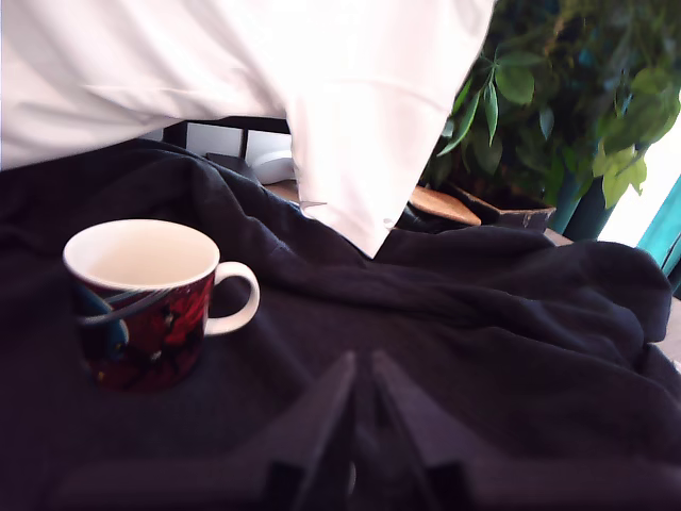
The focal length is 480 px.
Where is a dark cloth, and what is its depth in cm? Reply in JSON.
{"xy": [528, 334], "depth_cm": 39.3}
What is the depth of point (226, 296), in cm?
38.3
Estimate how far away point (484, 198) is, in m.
0.692
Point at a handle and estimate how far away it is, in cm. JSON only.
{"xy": [216, 325], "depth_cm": 31.6}
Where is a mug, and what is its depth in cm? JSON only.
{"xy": [145, 274], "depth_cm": 31.8}
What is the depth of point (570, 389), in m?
0.336
